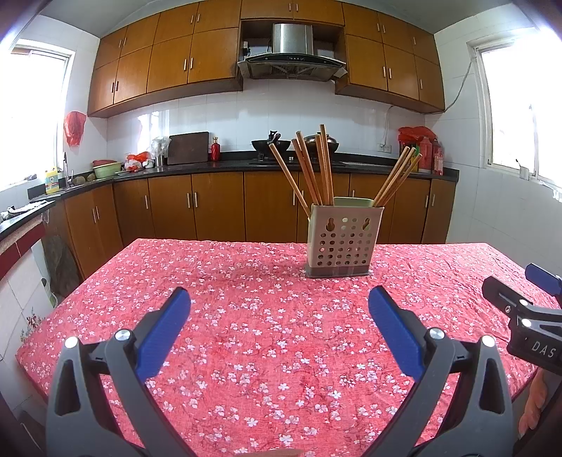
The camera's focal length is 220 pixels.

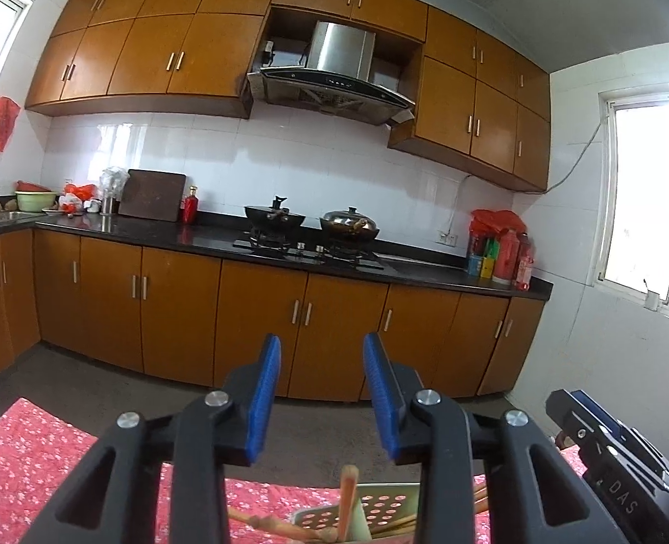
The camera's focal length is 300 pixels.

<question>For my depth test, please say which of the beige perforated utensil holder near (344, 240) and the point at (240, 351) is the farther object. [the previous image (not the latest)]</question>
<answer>The beige perforated utensil holder near (344, 240)</answer>
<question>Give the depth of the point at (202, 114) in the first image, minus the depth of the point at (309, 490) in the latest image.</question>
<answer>1350 millimetres</answer>
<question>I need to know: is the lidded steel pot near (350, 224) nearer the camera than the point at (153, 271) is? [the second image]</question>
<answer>Nope</answer>
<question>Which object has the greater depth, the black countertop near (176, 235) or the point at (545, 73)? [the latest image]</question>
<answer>The point at (545, 73)</answer>
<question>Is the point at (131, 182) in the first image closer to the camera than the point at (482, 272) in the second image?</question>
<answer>Yep</answer>
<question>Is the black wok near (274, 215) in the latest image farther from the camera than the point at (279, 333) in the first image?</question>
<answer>Yep</answer>
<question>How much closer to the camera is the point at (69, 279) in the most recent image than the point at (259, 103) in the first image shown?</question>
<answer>660 millimetres</answer>
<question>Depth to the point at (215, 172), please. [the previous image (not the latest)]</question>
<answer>1341 millimetres</answer>
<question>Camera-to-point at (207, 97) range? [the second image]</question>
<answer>1182 millimetres</answer>
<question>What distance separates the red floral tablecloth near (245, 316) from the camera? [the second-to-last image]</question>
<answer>283 millimetres</answer>
